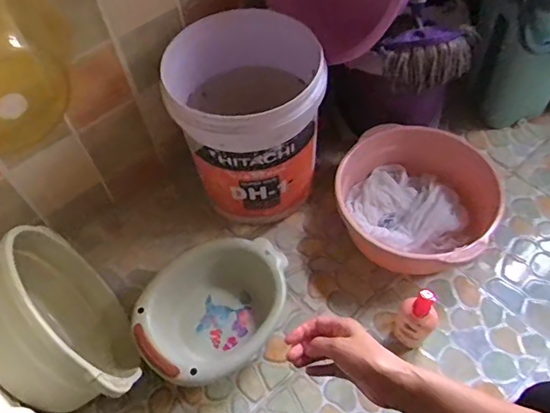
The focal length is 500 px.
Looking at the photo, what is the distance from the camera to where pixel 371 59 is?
1.017m

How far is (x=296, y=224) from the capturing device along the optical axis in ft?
3.718

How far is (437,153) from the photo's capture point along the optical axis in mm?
1065

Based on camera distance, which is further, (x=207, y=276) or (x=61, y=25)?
(x=207, y=276)

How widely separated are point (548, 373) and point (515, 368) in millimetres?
59

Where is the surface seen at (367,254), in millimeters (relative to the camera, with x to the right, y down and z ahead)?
(198, 104, 1072)

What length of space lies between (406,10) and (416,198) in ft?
1.294

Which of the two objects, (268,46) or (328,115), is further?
(328,115)

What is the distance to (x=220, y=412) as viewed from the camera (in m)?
0.917

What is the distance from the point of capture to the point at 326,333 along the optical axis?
564mm

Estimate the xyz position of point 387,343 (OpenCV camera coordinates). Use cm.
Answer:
(22.3, 27.0, 98.6)

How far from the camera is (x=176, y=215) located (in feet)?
3.809

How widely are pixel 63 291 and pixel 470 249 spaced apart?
790mm

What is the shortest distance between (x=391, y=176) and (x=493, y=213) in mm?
234

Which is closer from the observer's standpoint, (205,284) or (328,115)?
(205,284)

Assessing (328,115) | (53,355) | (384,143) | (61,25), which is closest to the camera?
(53,355)

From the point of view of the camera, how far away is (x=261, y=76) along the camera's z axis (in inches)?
40.57

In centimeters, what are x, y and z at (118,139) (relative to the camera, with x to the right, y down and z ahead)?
(-33.7, -14.4, 107.4)

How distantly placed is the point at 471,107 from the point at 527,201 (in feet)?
0.830

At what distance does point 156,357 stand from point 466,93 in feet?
2.881

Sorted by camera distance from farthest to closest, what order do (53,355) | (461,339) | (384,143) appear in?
(384,143), (461,339), (53,355)

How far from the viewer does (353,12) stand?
1.054m

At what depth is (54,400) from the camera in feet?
2.488
